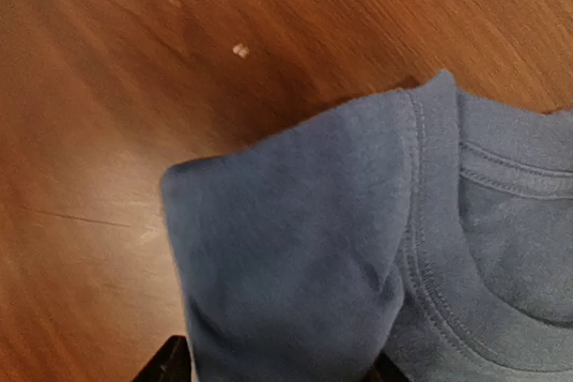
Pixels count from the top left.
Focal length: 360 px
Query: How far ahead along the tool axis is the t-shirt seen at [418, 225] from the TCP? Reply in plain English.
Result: Moving straight along its axis, the tool tip reaches the level of the t-shirt seen at [418, 225] after 0.032 metres.
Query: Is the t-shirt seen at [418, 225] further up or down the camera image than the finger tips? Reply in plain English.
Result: The t-shirt seen at [418, 225] is further up in the camera image.
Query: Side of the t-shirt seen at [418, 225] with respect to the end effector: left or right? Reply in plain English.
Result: Aligning the TCP with the t-shirt seen at [418, 225] requires a shift to the right.
